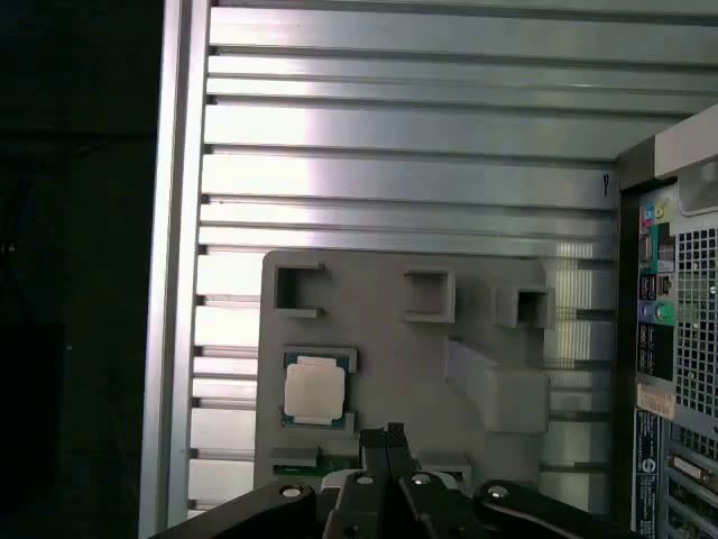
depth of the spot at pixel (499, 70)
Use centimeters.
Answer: It's roughly 35 centimeters from the lens.
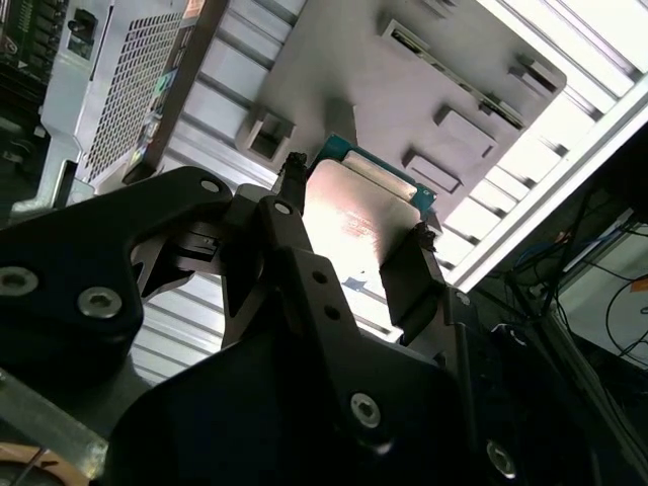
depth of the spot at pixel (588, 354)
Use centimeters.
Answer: It's roughly 159 centimeters from the lens.
